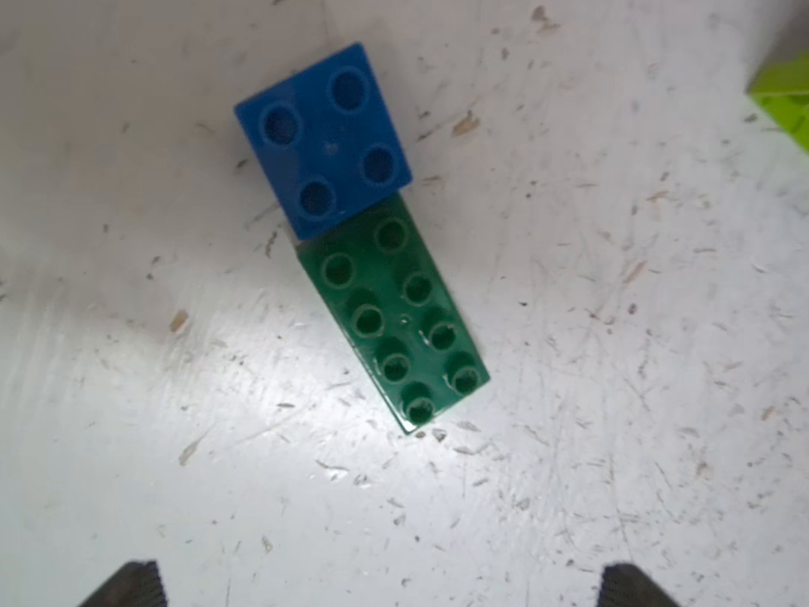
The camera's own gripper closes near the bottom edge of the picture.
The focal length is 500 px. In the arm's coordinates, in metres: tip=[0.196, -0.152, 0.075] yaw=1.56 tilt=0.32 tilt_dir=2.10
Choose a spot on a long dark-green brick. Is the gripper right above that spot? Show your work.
Long dark-green brick: pixel (392, 316)
Going straight down, the gripper lands at: (323, 412)
Gap right in the picture: about 0.020 m
Gap up in the picture: about 0.031 m
Picture right, in the arm's axes = (cos(yaw), sin(yaw)) = (cos(1.56), sin(1.56)) = (0.011, 1.000)
Picture up, in the arm's axes = (-sin(yaw), cos(yaw)) = (-1.000, 0.011)
Move = gap right * picture right + gap up * picture up = 0.020 * (0.011, 1.000) + 0.031 * (-1.000, 0.011) = (-0.031, 0.020) m
Target = tip + move = (0.196, -0.152) + (-0.031, 0.020) = (0.165, -0.132) m
Distance to move = sqrt((-0.031)^2 + 0.020^2) = 0.037 m
Lined up (within 0.02 m)? 0.037 >= 0.02, so no
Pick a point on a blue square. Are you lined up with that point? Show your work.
Blue square: pixel (325, 139)
Going straight down, the gripper lands at: (323, 412)
Gap right in the picture: about 0.001 m
Gap up in the picture: about 0.076 m
Picture right, in the arm's axes = (cos(yaw), sin(yaw)) = (cos(1.56), sin(1.56)) = (0.011, 1.000)
Picture up, in the arm's axes = (-sin(yaw), cos(yaw)) = (-1.000, 0.011)
Move = gap right * picture right + gap up * picture up = 0.001 * (0.011, 1.000) + 0.076 * (-1.000, 0.011) = (-0.076, 0.002) m
Target = tip + move = (0.196, -0.152) + (-0.076, 0.002) = (0.120, -0.150) m
Distance to move = sqrt((-0.076)^2 + 0.002^2) = 0.076 m
Lined up (within 0.02 m)? 0.076 >= 0.02, so no
